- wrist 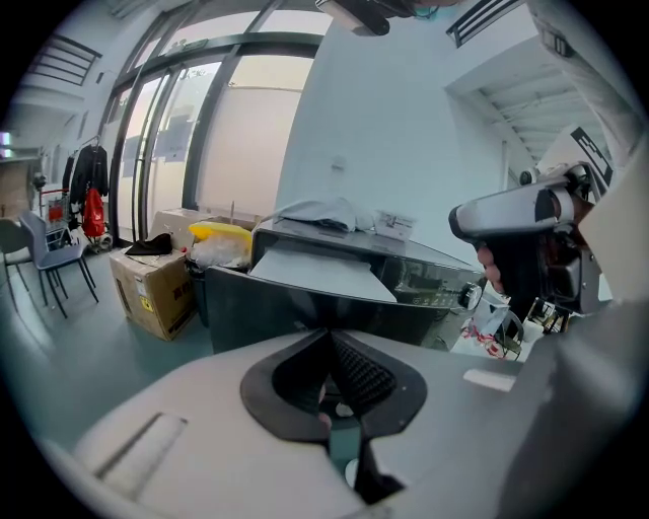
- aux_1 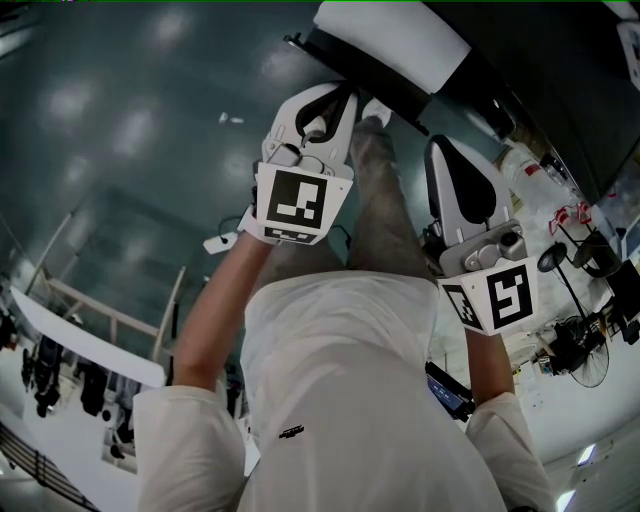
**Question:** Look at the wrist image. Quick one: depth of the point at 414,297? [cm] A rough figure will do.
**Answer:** Approximately 25 cm

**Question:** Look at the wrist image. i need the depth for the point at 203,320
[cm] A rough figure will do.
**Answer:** Approximately 81 cm

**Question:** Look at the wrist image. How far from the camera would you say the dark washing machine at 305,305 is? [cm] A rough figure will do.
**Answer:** Approximately 11 cm

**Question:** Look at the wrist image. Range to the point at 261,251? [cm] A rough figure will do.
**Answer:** Approximately 22 cm

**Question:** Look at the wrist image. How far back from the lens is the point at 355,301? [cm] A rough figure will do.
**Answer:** Approximately 12 cm

